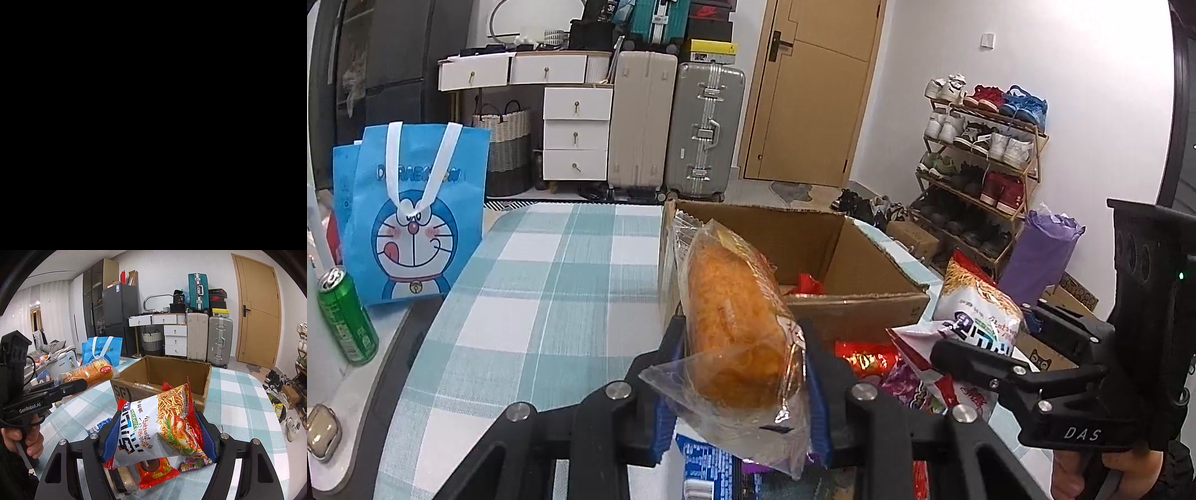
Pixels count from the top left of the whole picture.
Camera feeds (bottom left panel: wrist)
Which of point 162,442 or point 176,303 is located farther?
point 176,303

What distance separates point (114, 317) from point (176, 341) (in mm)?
1340

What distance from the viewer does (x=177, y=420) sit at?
8.8 centimetres

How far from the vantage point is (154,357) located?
349 millimetres

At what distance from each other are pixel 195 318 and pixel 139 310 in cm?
133.6

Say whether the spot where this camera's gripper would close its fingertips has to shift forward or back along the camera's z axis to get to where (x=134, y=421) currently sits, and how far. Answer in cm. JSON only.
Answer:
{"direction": "back", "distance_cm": 3.7}

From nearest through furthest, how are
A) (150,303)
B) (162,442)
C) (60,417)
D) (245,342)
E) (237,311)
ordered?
(162,442)
(60,417)
(237,311)
(245,342)
(150,303)

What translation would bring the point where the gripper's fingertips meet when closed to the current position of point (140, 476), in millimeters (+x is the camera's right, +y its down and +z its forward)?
(-29, 107, 9)

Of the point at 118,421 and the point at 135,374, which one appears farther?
the point at 135,374

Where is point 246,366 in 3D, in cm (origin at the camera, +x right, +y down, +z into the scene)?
(154.8, -28.7, 166.2)

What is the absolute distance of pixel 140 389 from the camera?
202mm

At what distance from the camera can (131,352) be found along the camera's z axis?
230.1 centimetres

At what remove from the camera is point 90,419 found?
258mm

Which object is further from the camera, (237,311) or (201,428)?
(237,311)

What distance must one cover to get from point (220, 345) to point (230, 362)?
23.74 inches

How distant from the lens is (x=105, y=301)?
1804 mm

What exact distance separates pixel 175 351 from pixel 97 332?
2.08 metres

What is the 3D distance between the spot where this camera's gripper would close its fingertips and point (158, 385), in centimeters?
25.0

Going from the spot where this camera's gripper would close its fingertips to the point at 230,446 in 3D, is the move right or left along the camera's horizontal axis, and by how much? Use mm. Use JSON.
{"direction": "right", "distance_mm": 45}

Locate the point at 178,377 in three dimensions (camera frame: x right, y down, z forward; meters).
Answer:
(0.059, -0.015, 0.339)

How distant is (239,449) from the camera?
2.27 inches

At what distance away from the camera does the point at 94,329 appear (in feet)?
8.00

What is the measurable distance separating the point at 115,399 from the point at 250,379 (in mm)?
543

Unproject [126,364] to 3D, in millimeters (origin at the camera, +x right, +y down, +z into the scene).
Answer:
(-171, -100, 599)

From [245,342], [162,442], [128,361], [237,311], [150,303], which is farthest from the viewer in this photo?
[150,303]

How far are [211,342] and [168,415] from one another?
171.5 centimetres

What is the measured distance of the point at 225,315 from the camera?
132.7 centimetres
